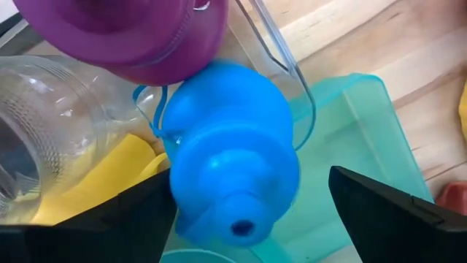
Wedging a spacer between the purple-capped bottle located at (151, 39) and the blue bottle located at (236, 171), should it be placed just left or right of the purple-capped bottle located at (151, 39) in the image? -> right
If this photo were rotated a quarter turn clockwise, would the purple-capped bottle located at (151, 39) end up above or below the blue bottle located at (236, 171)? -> above
